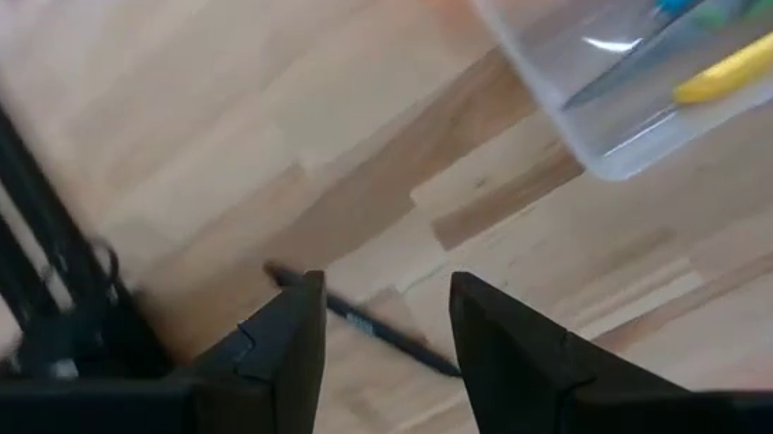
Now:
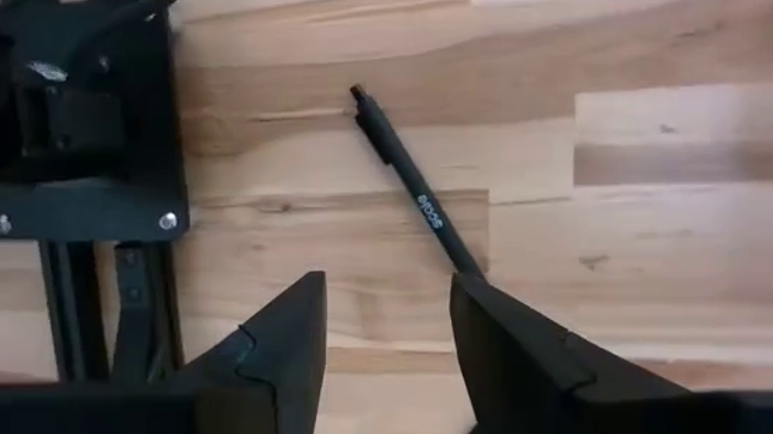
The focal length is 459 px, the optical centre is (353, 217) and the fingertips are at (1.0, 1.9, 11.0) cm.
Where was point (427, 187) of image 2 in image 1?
[350, 306]
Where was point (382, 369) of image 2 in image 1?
out of view
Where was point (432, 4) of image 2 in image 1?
[283, 188]
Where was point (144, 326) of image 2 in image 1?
out of view
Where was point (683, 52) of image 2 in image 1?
[463, 126]
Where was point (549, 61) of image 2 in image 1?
[379, 180]
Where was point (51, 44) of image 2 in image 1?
[60, 342]
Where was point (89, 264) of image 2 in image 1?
out of view
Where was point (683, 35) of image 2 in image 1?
[451, 119]
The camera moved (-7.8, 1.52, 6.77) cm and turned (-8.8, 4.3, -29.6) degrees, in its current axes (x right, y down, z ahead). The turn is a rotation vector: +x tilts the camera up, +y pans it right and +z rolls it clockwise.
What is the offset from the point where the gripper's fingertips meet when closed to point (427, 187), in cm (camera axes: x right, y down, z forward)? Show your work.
In image 1: (350, 306)
Lens distortion: small
With the camera's turn undone = (350, 306) rotated by (8.8, -4.3, 29.6) degrees = (292, 216)
Parallax in x = 292 - 427 = -135 px
Pixels from centre = 292 - 353 = -61 px
Depth = (focal length * move right - pixels from centre * move ahead) / parallax = (459 * (-7.8) - (-61) * 6.77) / (-135) = (-3580.2 - (-412.97)) / (-135) = -3167.23 / (-135) = 23.5 cm
Right of the camera = (x - centre x) * depth / focal length = (427 - 353) * 23.5 / 459 = 3.8 cm
Down from the camera = (y - centre y) * depth / focal length = (187 - 217) * 23.5 / 459 = -1.5 cm
Offset = (right, down, depth) - fingertips = (3.8, -1.5, 23.5) - (1.0, 1.9, 11.0) = (2.8, -3.4, 12.5) cm
Between the fingers? no
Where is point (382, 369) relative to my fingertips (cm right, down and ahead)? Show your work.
In image 1: out of view, so can't triangulate
Depth ≈ 25.9 cm
Right of the camera = (x - centre x) * depth / focal length = (382 - 353) * 25.9 / 459 = 1.6 cm
Down from the camera = (y - centre y) * depth / focal length = (369 - 217) * 25.9 / 459 = 8.6 cm
Offset = (right, down, depth) - fingertips = (1.6, 8.6, 25.9) - (1.0, 1.9, 11.0) = (0.6, 6.7, 14.9) cm
Between the fingers? no
